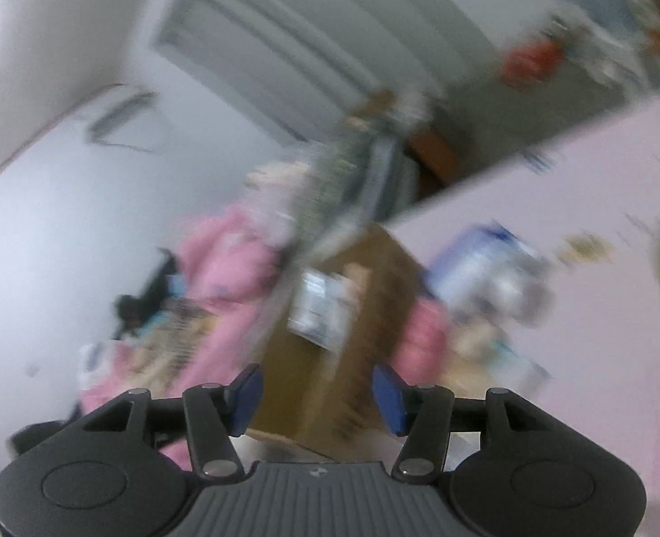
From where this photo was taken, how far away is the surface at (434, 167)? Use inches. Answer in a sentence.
In this image, the depth of the surface at (434, 167) is roughly 57.7in.

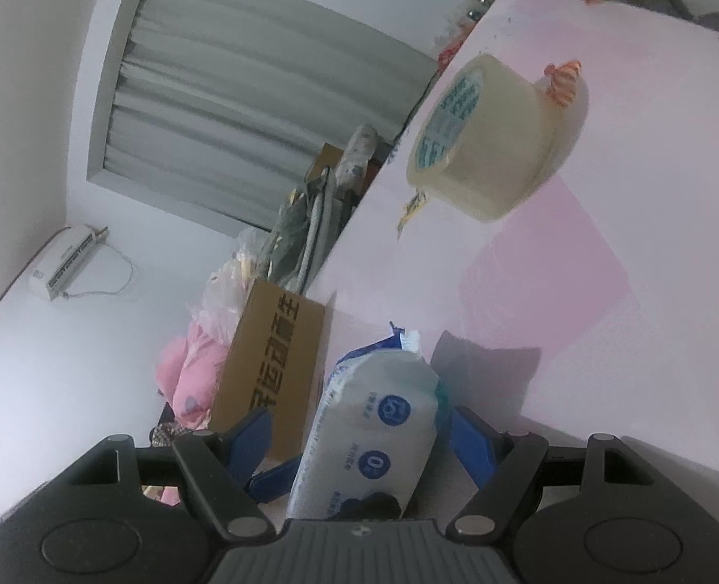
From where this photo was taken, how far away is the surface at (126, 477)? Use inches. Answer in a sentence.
In this image, the depth of the surface at (126, 477) is roughly 2.4in.

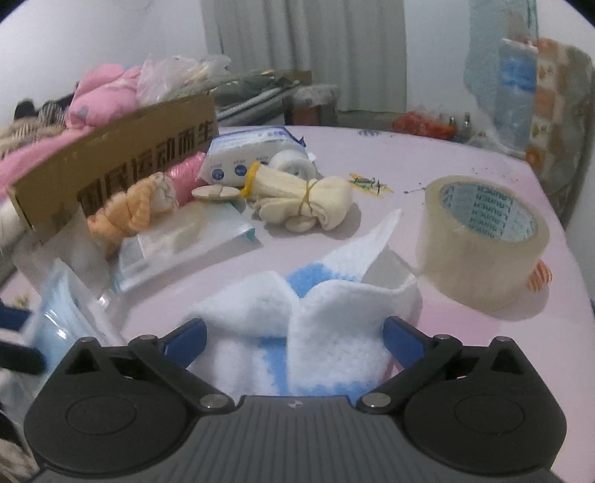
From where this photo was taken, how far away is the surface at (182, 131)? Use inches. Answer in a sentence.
In this image, the depth of the surface at (182, 131) is roughly 12.8in.

